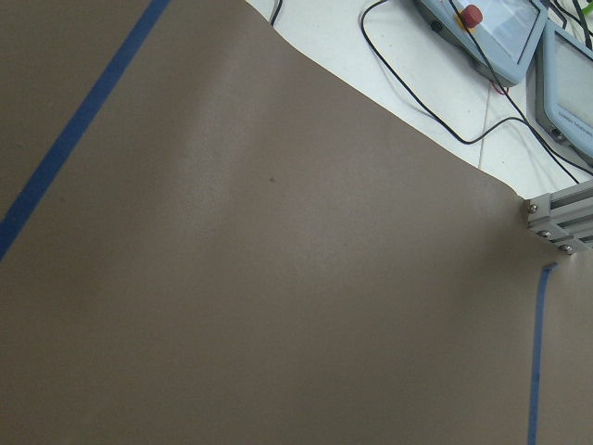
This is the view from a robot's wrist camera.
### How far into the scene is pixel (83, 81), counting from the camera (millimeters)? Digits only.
258

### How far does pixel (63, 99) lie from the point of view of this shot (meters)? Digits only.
0.249

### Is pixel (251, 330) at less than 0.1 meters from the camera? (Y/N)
N

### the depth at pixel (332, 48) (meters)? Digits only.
0.512

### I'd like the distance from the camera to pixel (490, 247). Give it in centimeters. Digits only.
38.3

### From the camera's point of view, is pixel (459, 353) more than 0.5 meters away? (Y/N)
N

